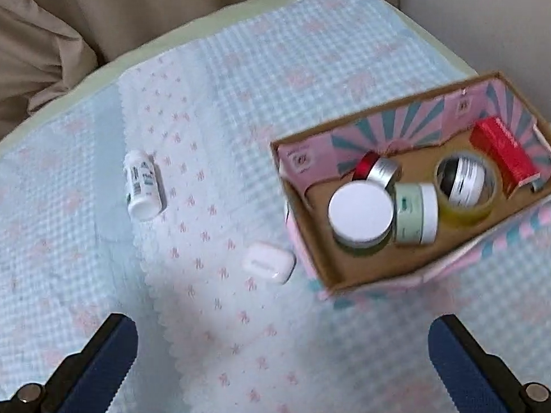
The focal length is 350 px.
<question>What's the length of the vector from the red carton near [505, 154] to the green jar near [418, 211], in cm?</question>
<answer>15.5</answer>
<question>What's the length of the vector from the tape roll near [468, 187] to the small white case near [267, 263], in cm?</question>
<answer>24.9</answer>
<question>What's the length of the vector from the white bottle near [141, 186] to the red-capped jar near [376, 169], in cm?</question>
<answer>31.2</answer>
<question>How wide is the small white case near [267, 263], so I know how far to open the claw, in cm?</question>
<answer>4.2</answer>
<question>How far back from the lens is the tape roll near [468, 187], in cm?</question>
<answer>34.5</answer>
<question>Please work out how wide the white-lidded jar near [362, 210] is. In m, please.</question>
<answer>0.068</answer>
